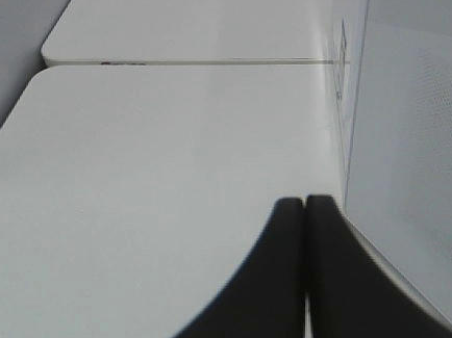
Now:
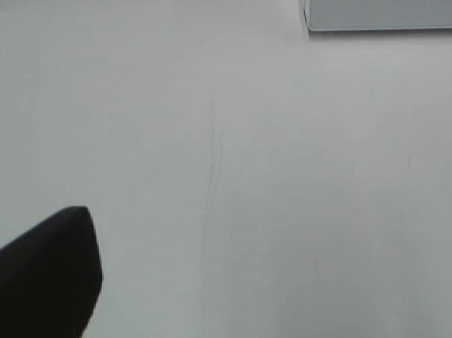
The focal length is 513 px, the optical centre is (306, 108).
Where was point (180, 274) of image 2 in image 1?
out of view
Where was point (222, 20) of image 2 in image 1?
[250, 203]
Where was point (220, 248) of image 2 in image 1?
out of view
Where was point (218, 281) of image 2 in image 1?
out of view
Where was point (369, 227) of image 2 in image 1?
out of view
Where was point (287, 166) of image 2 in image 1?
out of view
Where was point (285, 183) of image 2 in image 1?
out of view
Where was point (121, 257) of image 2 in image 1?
out of view
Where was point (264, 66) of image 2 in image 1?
hidden
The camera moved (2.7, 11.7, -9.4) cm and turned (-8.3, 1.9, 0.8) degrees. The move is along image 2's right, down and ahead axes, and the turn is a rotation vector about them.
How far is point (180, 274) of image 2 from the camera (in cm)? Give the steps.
Match in image 1: out of view, so can't triangulate
Depth ≈ 38.0 cm
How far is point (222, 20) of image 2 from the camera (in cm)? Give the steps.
Match in image 1: (250, 203)
Lens distortion: small
Corrected for the turn = (250, 203) rotated by (8.3, -1.9, -0.8) degrees = (235, 129)
Parallax in y = 129 - 20 = 109 px
Pixels from centre = 129 - 108 = 21 px
Depth = (focal length · move down - pixels from centre · move ahead) / parallax = (513 · 11.7 - 21 · (-9.4)) / 109 = (6002.1 - (-197.4)) / 109 = 6199.5 / 109 = 56.9 cm
